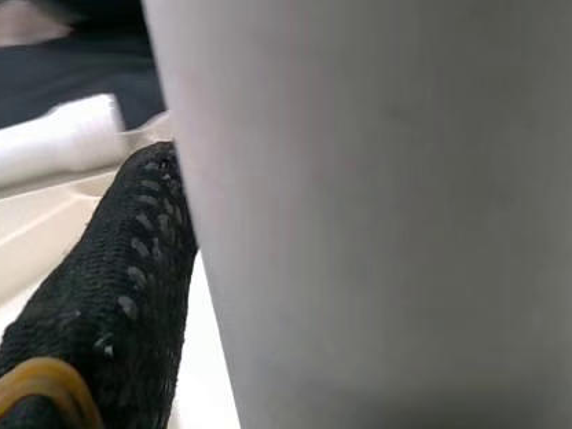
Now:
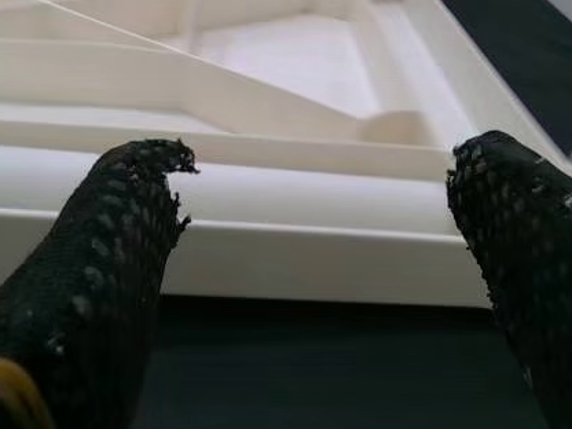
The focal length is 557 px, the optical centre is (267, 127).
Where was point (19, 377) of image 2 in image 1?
on the gripper
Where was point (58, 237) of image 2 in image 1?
on the gripper
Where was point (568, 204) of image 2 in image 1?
on the gripper
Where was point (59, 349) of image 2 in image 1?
on the gripper
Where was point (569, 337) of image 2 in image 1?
on the gripper
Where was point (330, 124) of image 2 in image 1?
out of view
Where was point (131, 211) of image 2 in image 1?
on the gripper
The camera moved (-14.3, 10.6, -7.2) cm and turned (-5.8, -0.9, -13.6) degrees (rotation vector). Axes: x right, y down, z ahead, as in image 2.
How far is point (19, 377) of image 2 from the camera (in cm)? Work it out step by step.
Same point in image 1: it moves with the camera, so can't triangulate
Depth by eye ≈ 5.5 cm
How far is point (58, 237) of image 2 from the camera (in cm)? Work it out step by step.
Same point in image 1: it moves with the camera, so can't triangulate
Depth by eye ≈ 6.8 cm
